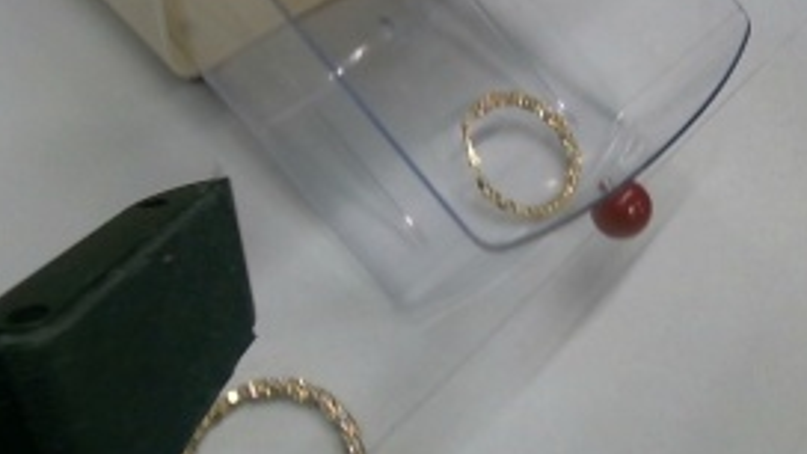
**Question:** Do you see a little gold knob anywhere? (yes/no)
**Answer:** No.

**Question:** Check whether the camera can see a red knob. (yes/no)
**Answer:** Yes.

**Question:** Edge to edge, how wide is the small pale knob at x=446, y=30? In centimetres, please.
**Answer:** No small pale knob in view.

